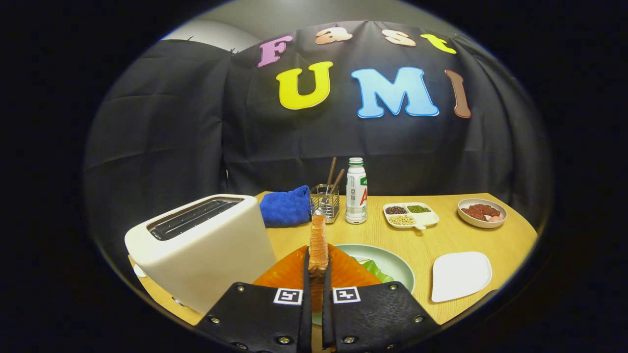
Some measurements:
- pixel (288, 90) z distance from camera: 69.3 cm
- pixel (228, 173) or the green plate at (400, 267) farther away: Pixel (228, 173)
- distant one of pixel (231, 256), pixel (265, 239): Pixel (265, 239)
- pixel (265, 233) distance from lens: 24.1 cm
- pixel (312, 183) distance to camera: 75.5 cm
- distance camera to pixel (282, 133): 74.9 cm
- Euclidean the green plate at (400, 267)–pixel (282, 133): 76.7 cm
